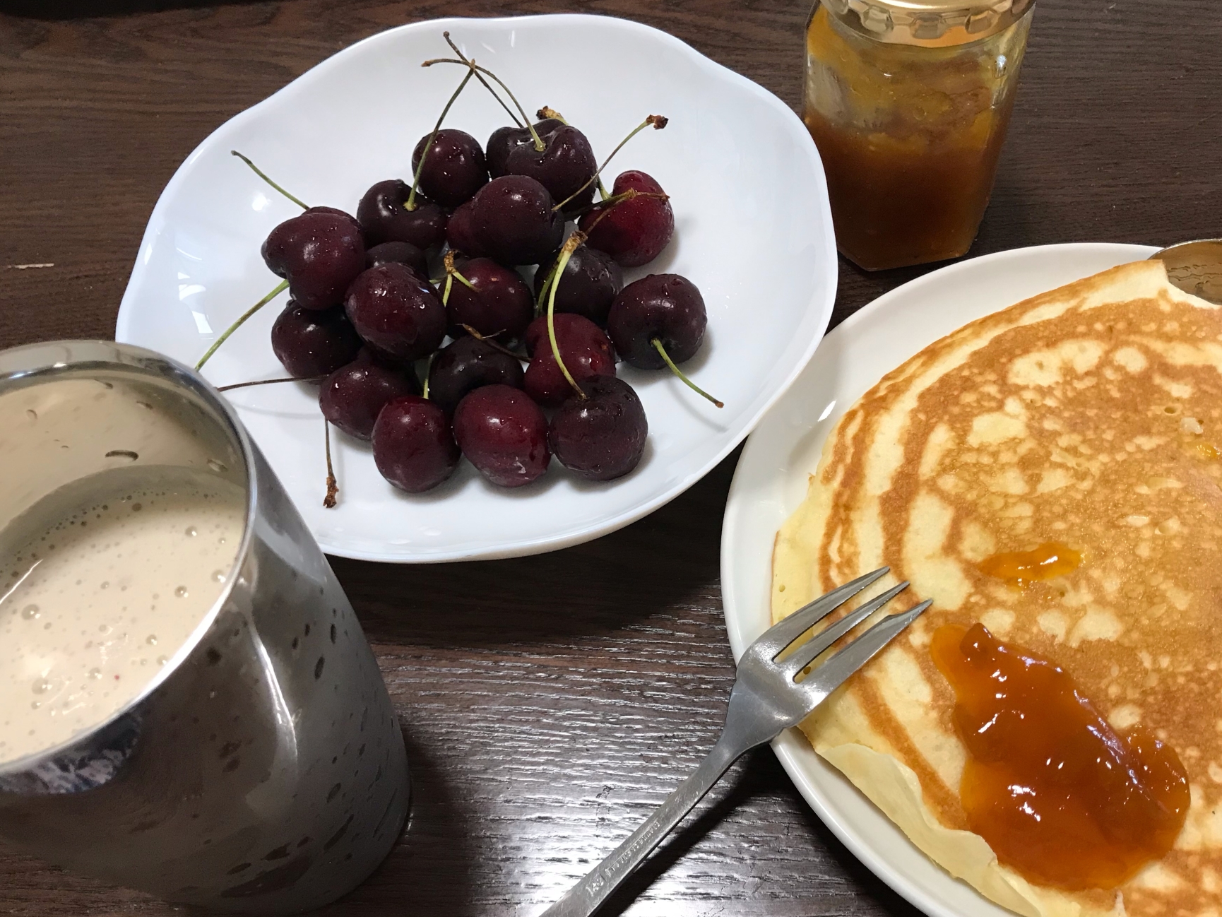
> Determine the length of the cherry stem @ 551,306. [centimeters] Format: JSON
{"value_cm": 4.3}
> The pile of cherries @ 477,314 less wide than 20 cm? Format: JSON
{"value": true}
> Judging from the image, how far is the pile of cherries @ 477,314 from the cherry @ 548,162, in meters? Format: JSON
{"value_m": 0.049}
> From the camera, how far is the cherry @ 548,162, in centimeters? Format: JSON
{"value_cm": 30.1}
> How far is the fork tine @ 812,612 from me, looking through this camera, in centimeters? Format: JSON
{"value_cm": 24.9}
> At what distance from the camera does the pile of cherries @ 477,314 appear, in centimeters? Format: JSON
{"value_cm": 28.8}
